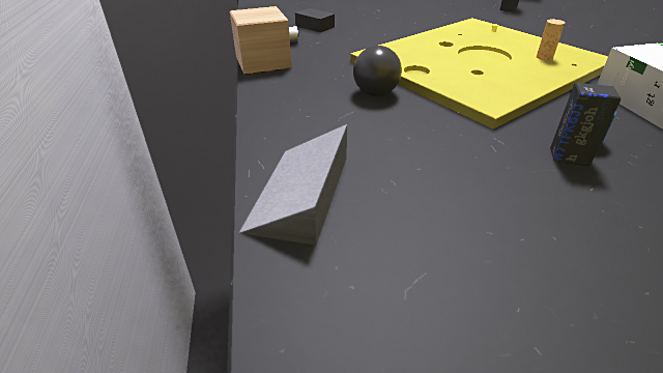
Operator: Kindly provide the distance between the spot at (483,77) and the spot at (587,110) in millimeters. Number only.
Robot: 132
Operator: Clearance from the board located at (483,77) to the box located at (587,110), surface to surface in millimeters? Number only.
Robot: 43
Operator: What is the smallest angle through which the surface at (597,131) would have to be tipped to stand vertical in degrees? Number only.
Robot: 0
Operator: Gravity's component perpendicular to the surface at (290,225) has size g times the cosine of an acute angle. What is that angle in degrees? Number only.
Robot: 90
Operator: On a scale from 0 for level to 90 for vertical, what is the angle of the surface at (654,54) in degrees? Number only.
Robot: 0
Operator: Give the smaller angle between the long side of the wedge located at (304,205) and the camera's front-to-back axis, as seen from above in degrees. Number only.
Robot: 13
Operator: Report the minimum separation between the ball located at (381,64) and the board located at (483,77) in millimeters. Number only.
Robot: 11
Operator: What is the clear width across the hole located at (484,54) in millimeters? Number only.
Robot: 53
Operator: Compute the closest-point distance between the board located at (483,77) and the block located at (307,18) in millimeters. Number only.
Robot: 97
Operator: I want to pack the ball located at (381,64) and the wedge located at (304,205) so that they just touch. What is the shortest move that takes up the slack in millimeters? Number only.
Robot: 88
